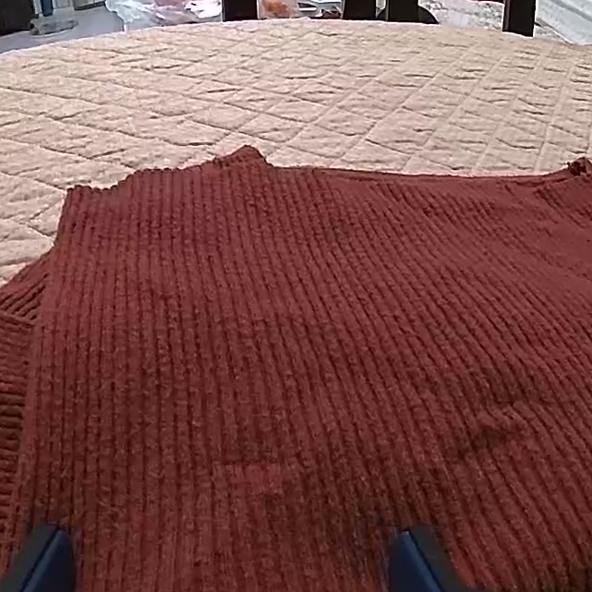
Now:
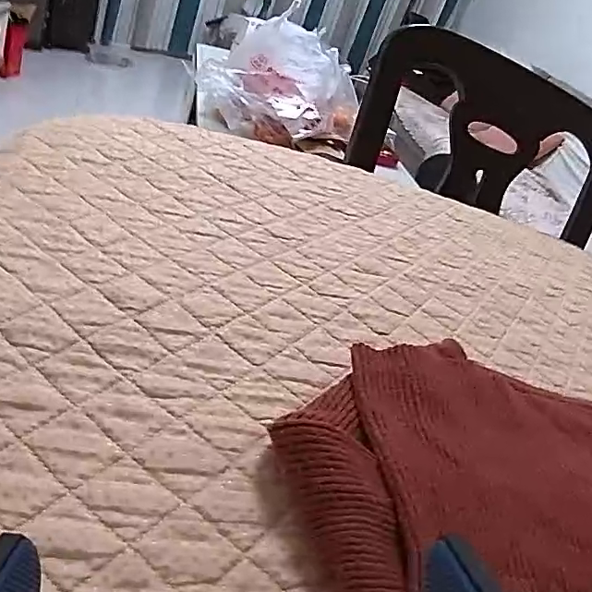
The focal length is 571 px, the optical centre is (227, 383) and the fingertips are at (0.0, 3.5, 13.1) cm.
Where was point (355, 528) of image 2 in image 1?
out of view
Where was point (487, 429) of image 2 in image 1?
[276, 246]
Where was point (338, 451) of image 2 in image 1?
out of view
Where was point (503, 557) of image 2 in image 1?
[244, 433]
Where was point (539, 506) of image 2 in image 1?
[354, 336]
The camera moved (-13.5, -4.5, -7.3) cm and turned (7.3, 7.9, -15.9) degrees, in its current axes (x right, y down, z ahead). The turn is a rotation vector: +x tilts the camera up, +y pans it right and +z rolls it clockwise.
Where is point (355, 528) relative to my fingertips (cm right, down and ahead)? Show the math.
In image 1: out of view, so can't triangulate
Depth ~ 20.0 cm
Right of the camera ~ 4.7 cm
Down from the camera ~ 5.3 cm
Offset = (right, down, depth) - fingertips = (4.7, 5.3, 20.0) - (0.0, 3.5, 13.1) = (4.7, 1.8, 6.9) cm
Between the fingers? no
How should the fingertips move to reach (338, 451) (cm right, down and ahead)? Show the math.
In image 1: out of view, so can't triangulate
Depth ~ 21.9 cm
Right of the camera = (x - centre x) * depth / focal length = (338 - 227) * 21.9 / 571 = 4.3 cm
Down from the camera = (y - centre y) * depth / focal length = (451 - 383) * 21.9 / 571 = 2.6 cm
Offset = (right, down, depth) - fingertips = (4.3, 2.6, 21.9) - (0.0, 3.5, 13.1) = (4.3, -0.9, 8.8) cm
Between the fingers? no
